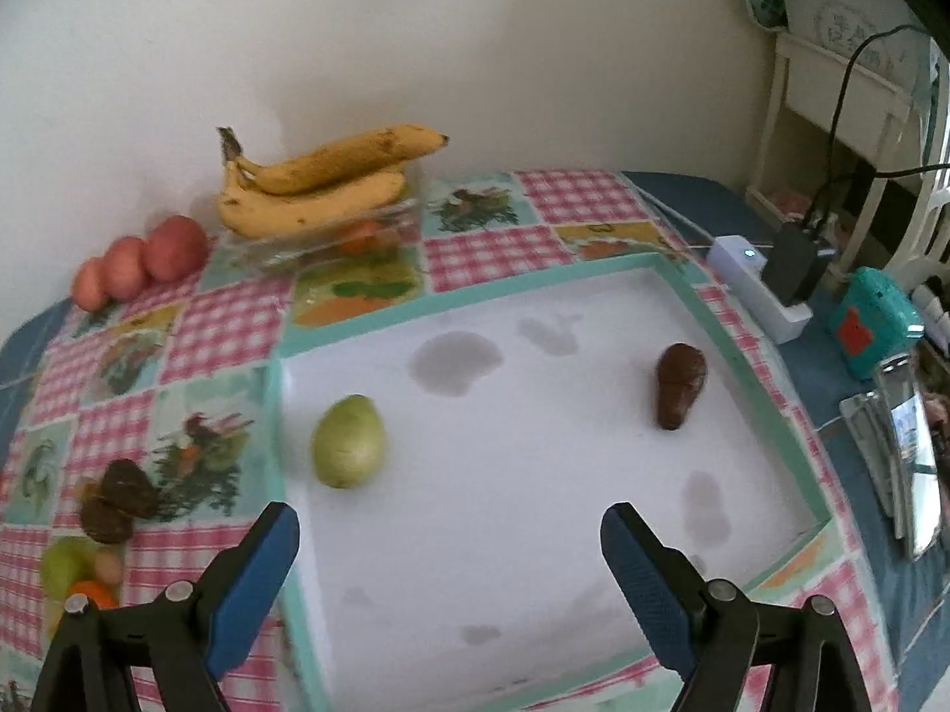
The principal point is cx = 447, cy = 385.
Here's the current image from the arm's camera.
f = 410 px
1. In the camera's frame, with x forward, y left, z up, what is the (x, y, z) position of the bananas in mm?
(318, 110, 194)
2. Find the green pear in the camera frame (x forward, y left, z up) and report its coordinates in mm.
(199, 49, -24)
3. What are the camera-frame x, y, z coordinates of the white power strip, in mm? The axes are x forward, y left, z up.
(267, -269, 95)
